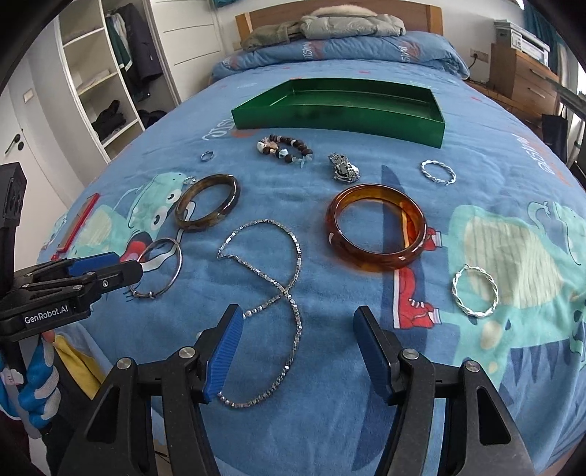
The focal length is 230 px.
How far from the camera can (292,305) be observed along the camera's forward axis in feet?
0.453

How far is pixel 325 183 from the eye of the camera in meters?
0.196

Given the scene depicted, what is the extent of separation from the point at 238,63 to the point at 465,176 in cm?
145.8

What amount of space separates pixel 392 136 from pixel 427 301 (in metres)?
0.203

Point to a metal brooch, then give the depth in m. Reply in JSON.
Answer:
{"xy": [342, 170], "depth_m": 0.191}

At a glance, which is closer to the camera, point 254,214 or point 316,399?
point 316,399

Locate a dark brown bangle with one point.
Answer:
[227, 209]

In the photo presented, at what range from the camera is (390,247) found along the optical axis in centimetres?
14.9

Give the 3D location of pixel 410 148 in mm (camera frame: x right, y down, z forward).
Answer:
(127, -116, 216)

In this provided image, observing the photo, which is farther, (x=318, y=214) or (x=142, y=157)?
(x=142, y=157)

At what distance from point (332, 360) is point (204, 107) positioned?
26.99 inches

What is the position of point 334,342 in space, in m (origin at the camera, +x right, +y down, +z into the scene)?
(0.021, 0.053, 0.120)

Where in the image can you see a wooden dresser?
[520, 73]

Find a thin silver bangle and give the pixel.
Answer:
(178, 269)

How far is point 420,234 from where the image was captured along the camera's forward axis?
0.466ft

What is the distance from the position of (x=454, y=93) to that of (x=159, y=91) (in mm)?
1715

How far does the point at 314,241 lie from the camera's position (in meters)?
0.163

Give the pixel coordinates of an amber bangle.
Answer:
[414,253]

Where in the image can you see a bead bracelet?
(286, 145)

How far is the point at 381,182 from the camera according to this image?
186 mm

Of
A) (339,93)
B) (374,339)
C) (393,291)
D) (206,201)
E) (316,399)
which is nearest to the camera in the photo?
(374,339)

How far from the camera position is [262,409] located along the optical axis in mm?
107

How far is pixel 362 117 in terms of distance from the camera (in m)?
0.229
